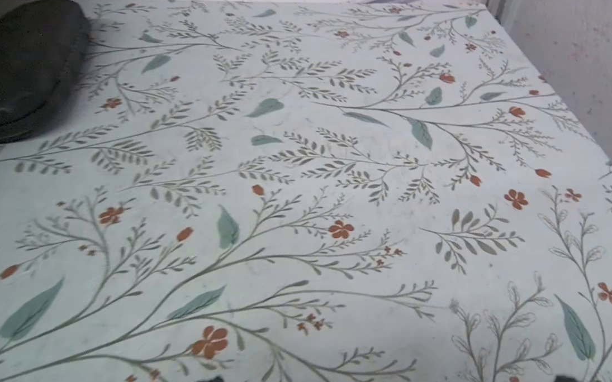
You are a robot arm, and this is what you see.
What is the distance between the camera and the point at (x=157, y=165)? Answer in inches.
11.3 inches

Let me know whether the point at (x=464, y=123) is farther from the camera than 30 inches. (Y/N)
N

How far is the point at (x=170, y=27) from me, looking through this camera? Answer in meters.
0.420 meters

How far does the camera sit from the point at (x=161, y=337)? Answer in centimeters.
20.5 centimeters

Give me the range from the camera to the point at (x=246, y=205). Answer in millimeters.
258 millimeters

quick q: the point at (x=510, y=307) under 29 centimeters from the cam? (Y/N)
Y

